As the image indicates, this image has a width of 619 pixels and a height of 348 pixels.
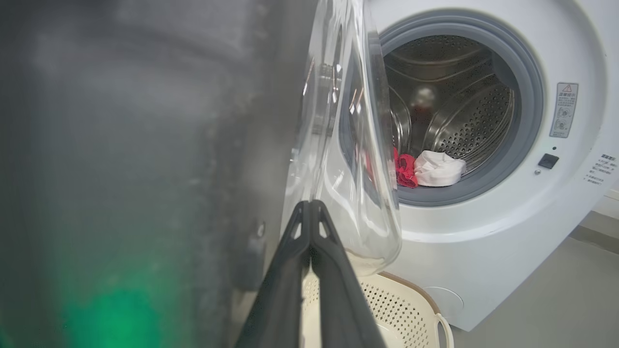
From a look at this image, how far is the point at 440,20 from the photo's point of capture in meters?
0.337

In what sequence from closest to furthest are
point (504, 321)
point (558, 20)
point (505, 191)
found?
point (558, 20)
point (505, 191)
point (504, 321)

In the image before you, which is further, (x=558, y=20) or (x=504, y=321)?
(x=504, y=321)

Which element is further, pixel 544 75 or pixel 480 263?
pixel 480 263

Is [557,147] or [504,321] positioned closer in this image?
[557,147]

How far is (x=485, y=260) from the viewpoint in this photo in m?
0.440

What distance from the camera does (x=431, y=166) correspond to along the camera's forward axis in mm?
498

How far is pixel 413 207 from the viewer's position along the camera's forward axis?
0.479 meters

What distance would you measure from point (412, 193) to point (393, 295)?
23.5cm

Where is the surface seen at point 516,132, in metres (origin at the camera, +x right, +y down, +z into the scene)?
(0.327, -0.059, 0.358)

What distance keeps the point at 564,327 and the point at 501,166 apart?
0.609 m

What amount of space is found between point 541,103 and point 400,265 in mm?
389

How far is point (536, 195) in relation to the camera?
374mm

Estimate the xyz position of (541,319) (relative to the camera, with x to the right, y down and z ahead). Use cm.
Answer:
(63.6, 40.7, 60.0)

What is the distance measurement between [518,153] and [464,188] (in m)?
0.103

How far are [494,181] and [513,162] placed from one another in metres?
0.043

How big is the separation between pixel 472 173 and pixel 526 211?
0.335ft

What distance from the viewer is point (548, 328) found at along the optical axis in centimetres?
57.8

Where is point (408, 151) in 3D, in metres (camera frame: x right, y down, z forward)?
(0.239, -0.042, 0.558)

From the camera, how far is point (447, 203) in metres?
0.444

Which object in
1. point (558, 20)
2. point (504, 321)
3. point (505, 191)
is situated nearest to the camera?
point (558, 20)

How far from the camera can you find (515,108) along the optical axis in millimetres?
353

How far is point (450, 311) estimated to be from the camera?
52.2cm
